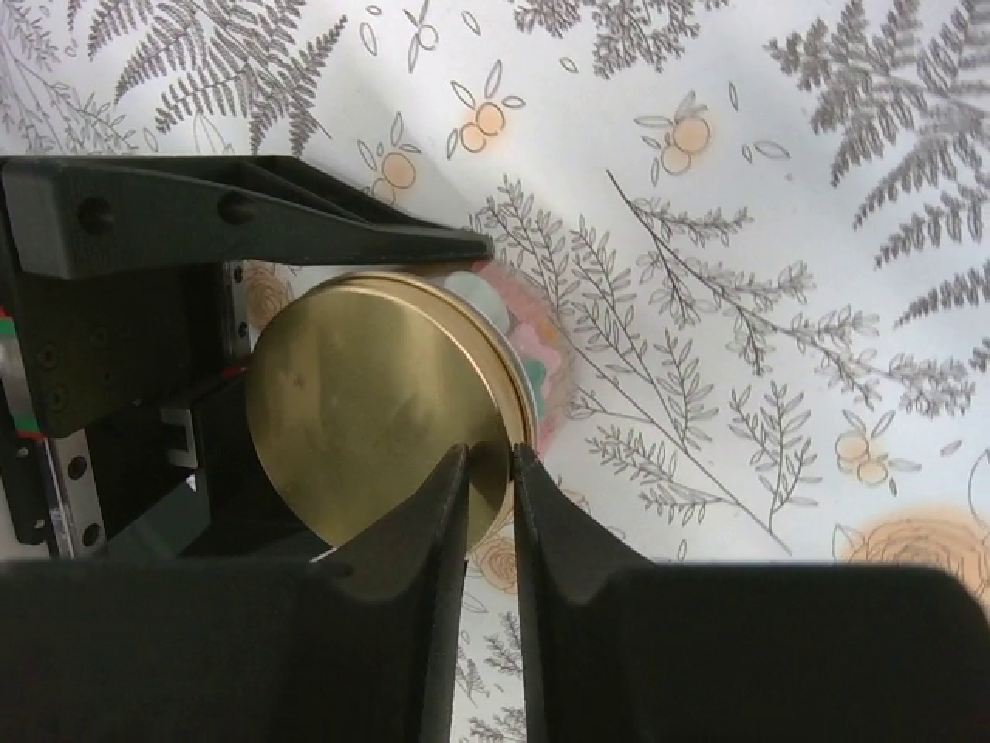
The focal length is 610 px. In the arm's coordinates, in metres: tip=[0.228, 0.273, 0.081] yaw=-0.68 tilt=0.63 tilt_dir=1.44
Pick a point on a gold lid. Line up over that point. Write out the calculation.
Gold lid: at (376, 372)
Going straight down, the gripper lands at: (548, 387)
Gap right in the image ≈ -0.030 m
Gap up in the image ≈ 0.018 m
Image right, in the arm's axes = (cos(yaw), sin(yaw)) = (cos(-0.68), sin(-0.68)) = (0.778, -0.629)
Image up, in the arm's axes = (-sin(yaw), cos(yaw)) = (0.629, 0.778)
Move = gap right × image right + gap up × image up = -0.030 × (0.778, -0.629) + 0.018 × (0.629, 0.778) = (-0.012, 0.033) m
Target = tip + move = (0.228, 0.273) + (-0.012, 0.033) = (0.216, 0.306) m
Distance to move = √((-0.012)² + 0.033²) = 0.035 m
Lined up already (within 0.02 m)? 0.035 ≥ 0.02, so no
